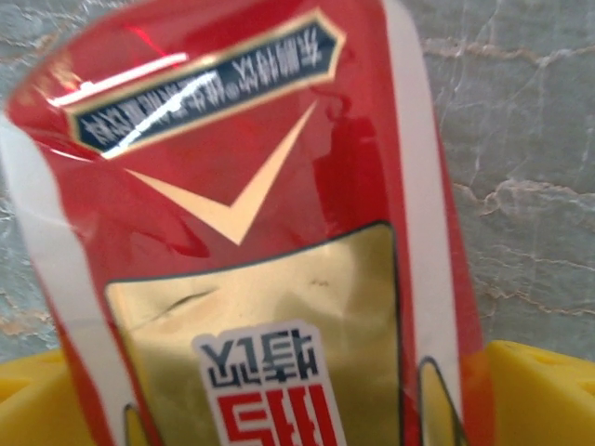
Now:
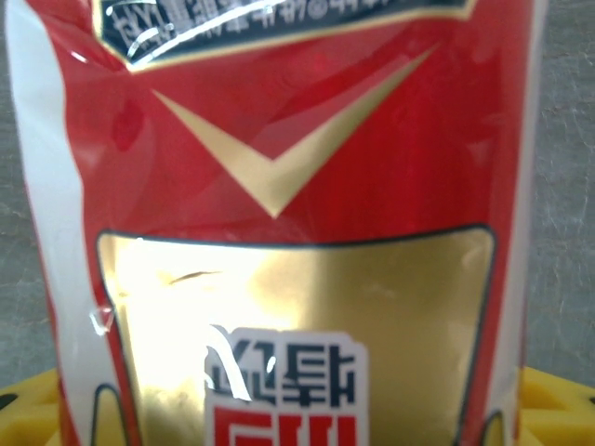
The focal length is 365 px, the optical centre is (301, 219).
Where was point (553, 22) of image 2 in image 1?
out of view
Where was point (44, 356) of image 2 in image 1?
out of view
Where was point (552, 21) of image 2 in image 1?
out of view
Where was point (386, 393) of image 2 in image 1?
moved
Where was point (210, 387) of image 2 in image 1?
moved
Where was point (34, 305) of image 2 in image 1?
out of view
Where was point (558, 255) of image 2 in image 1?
out of view
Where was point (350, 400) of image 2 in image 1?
moved
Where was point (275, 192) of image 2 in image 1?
moved
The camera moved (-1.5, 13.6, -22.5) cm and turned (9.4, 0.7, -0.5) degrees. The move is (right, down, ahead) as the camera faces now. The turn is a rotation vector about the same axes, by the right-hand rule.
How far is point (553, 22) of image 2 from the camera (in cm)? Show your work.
In image 1: out of view, so can't triangulate
Depth ≈ 32.5 cm
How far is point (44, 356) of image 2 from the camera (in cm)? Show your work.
In image 1: out of view, so can't triangulate
Depth ≈ 31.3 cm
